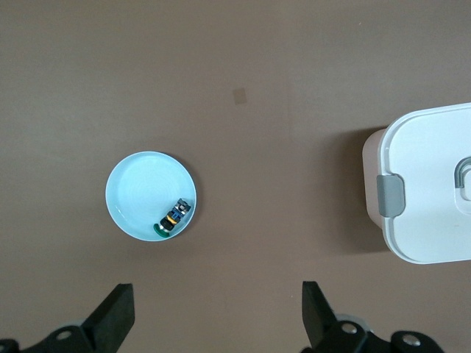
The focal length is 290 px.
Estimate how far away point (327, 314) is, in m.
0.115
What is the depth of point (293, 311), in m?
0.613
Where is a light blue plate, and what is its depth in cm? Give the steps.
Location: (146, 184)
Opposite edges: (105, 196), (196, 196)
Size in pixels = 196 - 105 = 91 px
Physical size: about 18.4 cm
Depth = focal length * physical size / size in pixels = 290 * 18.4 / 91 = 58.6 cm
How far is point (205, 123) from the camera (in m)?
0.570
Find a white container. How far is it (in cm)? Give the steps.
Location: (417, 158)
Opposite edges: (416, 112), (416, 262)
Size in pixels = 262 - 112 = 150 px
Physical size: about 22.8 cm
Depth = focal length * physical size / size in pixels = 290 * 22.8 / 150 = 44.1 cm
